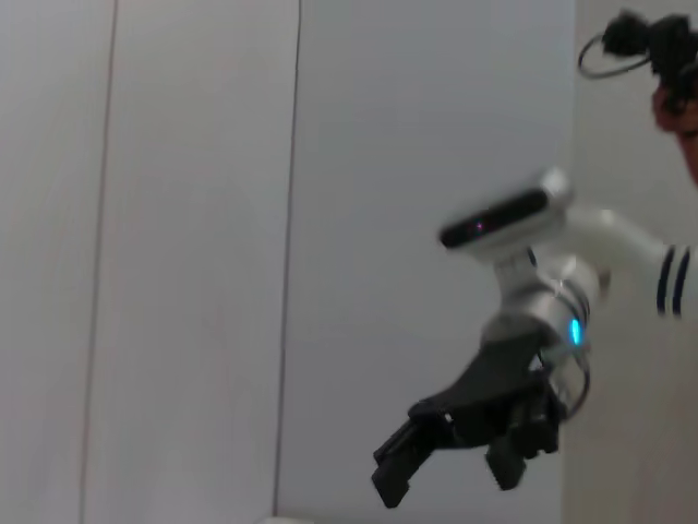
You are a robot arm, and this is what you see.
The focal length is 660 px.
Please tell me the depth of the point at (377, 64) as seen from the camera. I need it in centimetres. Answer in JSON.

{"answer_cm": 100.4}

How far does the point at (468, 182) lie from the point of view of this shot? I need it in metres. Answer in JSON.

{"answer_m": 0.952}

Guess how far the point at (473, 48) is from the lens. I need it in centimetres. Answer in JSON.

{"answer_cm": 96.7}

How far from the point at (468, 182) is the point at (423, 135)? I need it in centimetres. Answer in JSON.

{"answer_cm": 9.7}

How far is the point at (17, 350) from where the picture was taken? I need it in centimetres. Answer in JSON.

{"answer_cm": 51.0}

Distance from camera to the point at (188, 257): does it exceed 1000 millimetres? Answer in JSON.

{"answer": false}

